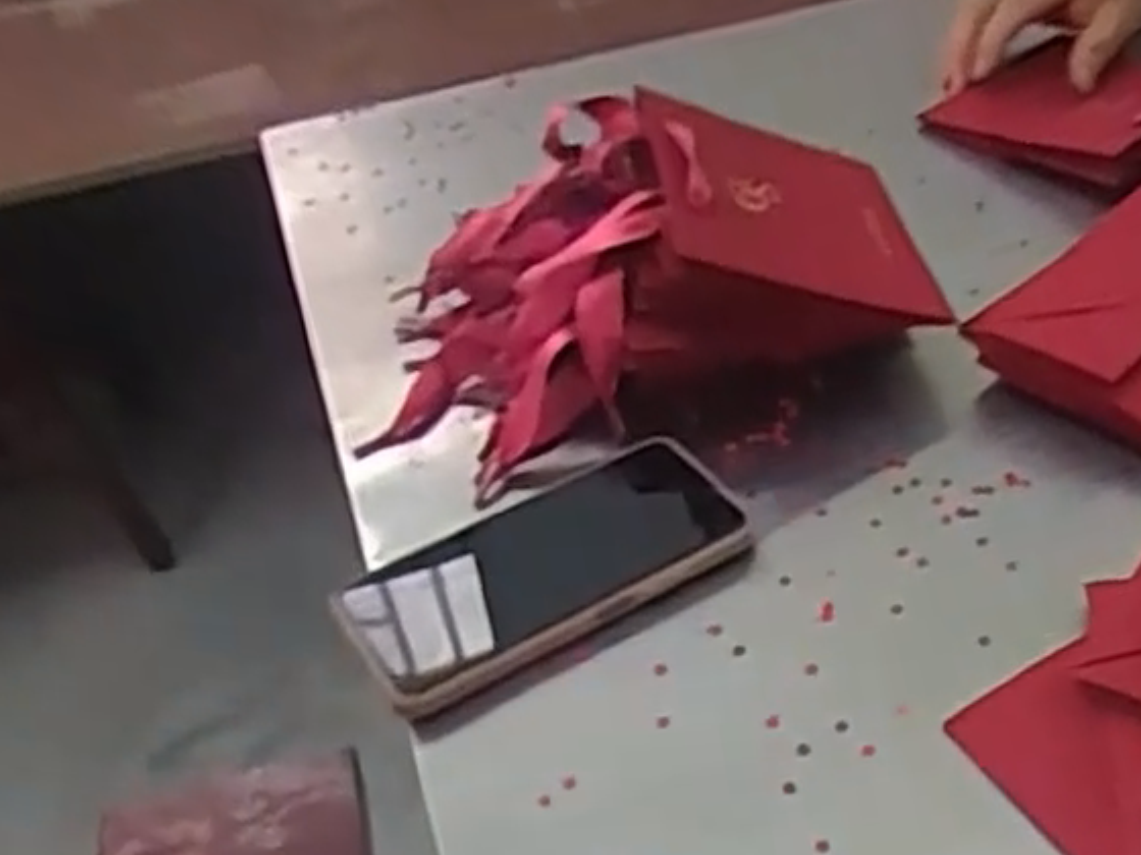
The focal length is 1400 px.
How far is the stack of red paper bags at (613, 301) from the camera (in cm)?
64.9
